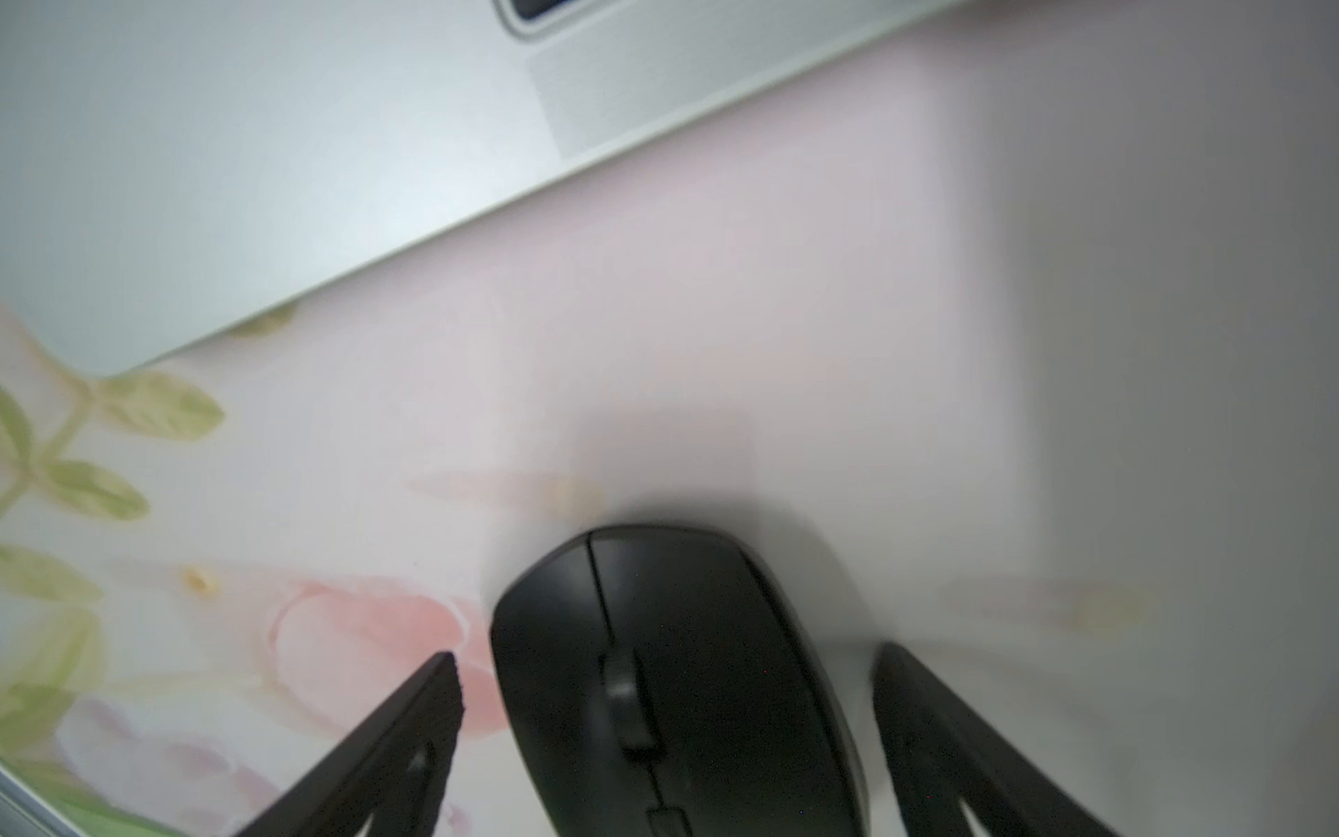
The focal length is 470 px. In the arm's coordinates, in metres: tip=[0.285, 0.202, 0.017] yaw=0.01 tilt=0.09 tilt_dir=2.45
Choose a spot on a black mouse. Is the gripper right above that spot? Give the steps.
Black mouse: pixel (676, 722)
Spot straight below the gripper: (666, 676)
Offset right in the picture ≈ 0.003 m
Offset up in the picture ≈ 0.013 m, ignoring height (the point only appears below the landing spot because of the viewpoint)
Picture right, in the arm's axes = (cos(yaw), sin(yaw)) = (cos(0.01), sin(0.01)) = (1.000, 0.010)
Picture up, in the arm's axes = (-sin(yaw), cos(yaw)) = (-0.010, 1.000)
Move = offset right × picture right + offset up × picture up = 0.003 × (1.000, 0.010) + 0.013 × (-0.010, 1.000) = (0.003, 0.013) m
Target = tip + move = (0.285, 0.202) + (0.003, 0.013) = (0.288, 0.215) m
Length of the move = √(0.003² + 0.013²) = 0.013 m
Lined up (within 0.02 m)? 0.013 < 0.02, so yes
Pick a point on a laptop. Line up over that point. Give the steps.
Laptop: pixel (234, 146)
Spot straight below the gripper: (666, 676)
Offset right in the picture ≈ -0.060 m
Offset up in the picture ≈ 0.090 m
Picture right, in the arm's axes = (cos(yaw), sin(yaw)) = (cos(0.01), sin(0.01)) = (1.000, 0.010)
Picture up, in the arm's axes = (-sin(yaw), cos(yaw)) = (-0.010, 1.000)
Move = offset right × picture right + offset up × picture up = -0.060 × (1.000, 0.010) + 0.090 × (-0.010, 1.000) = (-0.061, 0.089) m
Target = tip + move = (0.285, 0.202) + (-0.061, 0.089) = (0.224, 0.291) m
Length of the move = √((-0.061)² + 0.089²) = 0.108 m
Lined up before moving (within 0.02 m)? 0.108 ≥ 0.02, so no
